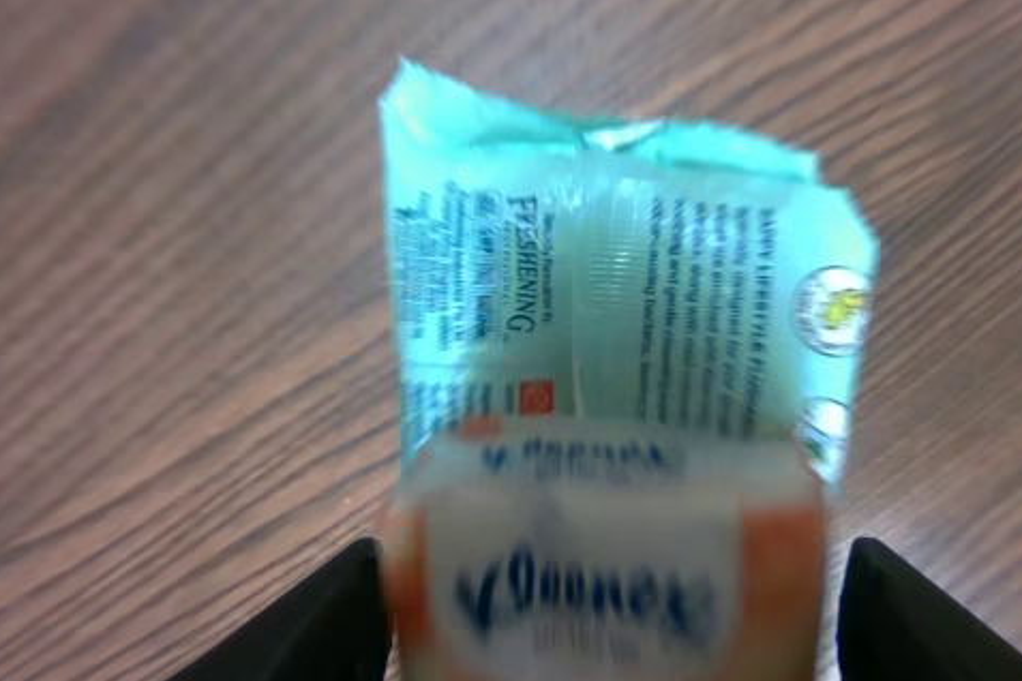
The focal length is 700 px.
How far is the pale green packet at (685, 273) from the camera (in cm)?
10.3
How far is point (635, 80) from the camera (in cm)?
20.5
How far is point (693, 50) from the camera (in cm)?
20.5
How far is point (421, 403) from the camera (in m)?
0.103
